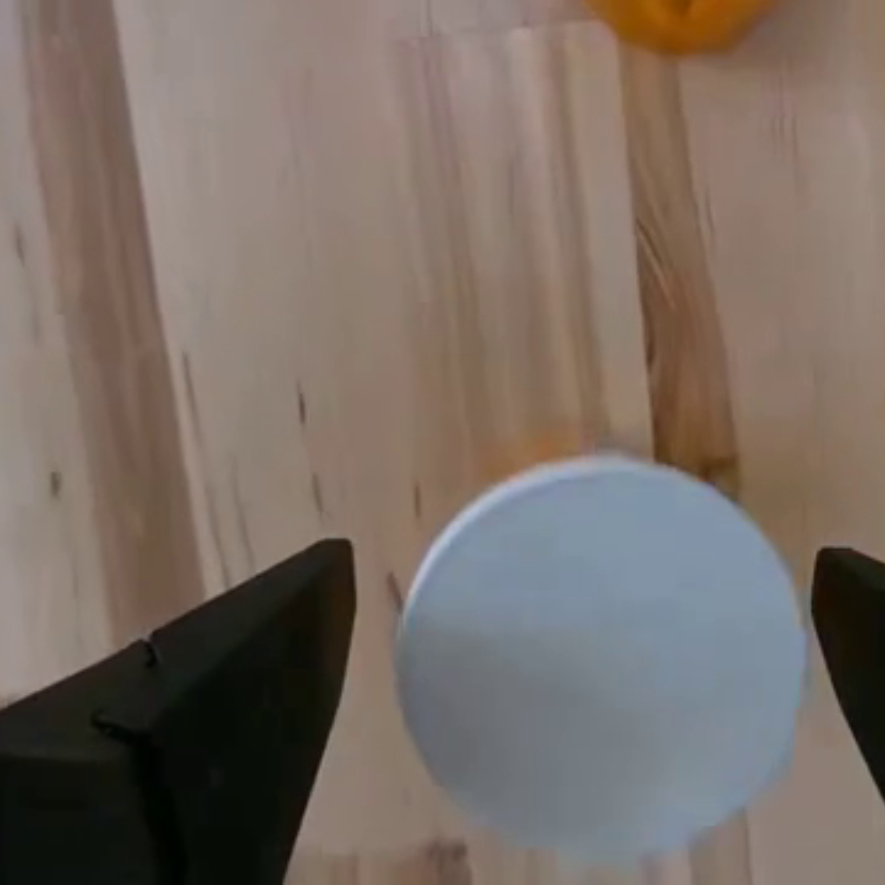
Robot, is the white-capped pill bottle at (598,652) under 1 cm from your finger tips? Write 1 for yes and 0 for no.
0
